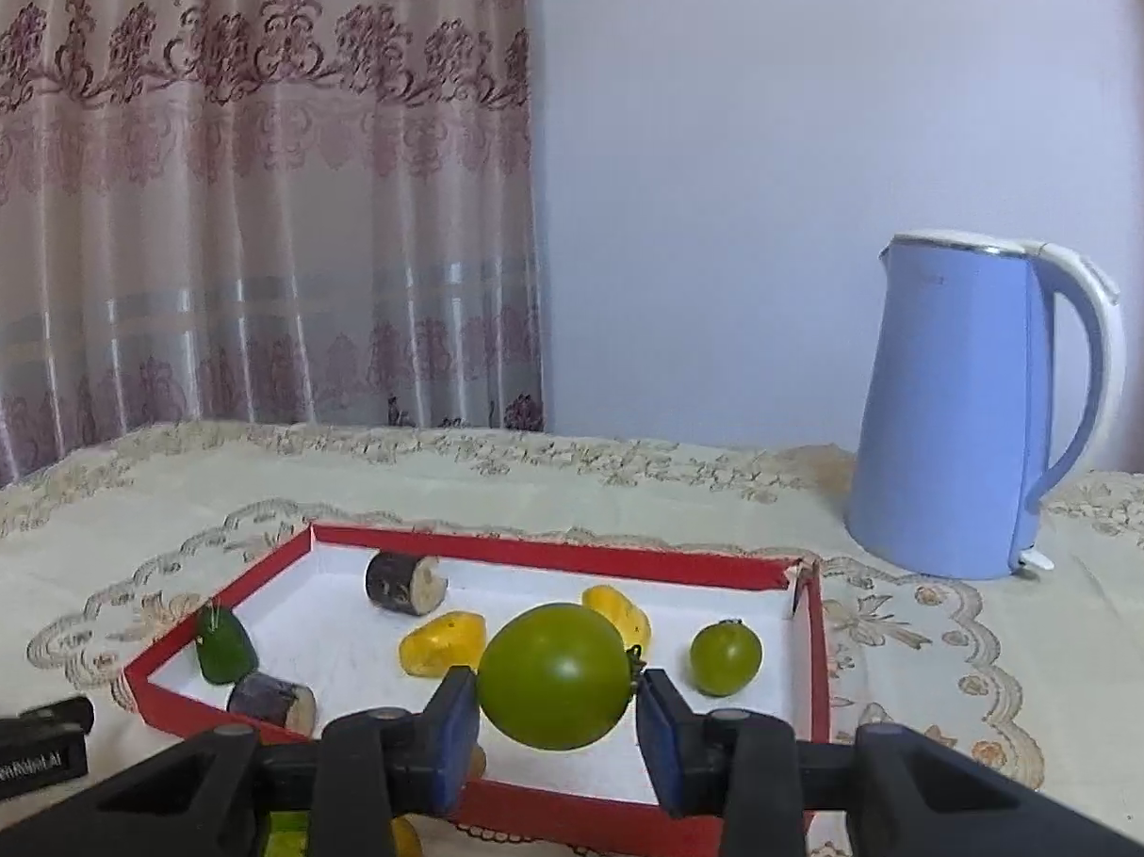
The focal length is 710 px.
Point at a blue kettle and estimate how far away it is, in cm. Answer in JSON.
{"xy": [952, 460], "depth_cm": 41.5}
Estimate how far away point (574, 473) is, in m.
0.636
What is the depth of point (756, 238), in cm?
115.1
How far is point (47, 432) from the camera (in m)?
0.843
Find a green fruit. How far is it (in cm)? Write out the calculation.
Pixel: (554, 672)
Endpoints: (555, 604), (555, 750)
Apparent size = 750 - 604 = 146 px
Real size: about 2.9 cm
Distance = focal length * real size / apparent size = 710 * 2.9 / 146 = 14.1 cm
